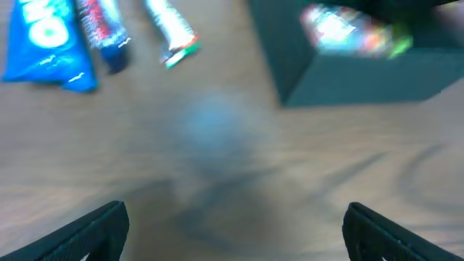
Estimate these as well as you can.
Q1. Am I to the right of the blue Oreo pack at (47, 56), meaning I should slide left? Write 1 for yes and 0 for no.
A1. 1

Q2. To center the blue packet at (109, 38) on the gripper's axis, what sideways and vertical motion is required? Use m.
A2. It's 0.111m left and 0.054m up.

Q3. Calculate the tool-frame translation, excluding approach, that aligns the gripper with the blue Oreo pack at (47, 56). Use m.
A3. It's 0.147m left and 0.044m up.

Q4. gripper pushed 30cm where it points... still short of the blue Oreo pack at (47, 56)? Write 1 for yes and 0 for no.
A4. 0

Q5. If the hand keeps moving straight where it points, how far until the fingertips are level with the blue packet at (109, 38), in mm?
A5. It's 153mm.

